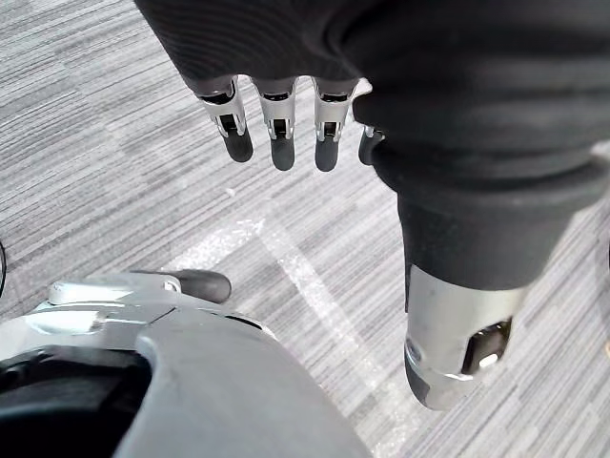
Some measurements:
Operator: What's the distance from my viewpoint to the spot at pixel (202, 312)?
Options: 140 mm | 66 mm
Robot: 140 mm
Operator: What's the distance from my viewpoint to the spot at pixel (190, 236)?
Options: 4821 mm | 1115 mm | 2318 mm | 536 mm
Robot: 536 mm
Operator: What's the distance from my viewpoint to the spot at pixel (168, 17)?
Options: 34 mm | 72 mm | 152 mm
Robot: 72 mm
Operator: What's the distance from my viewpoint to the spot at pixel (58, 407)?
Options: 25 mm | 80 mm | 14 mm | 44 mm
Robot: 80 mm
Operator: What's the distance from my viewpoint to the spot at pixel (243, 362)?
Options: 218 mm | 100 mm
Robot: 100 mm
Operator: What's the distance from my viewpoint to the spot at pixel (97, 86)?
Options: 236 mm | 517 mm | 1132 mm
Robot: 517 mm
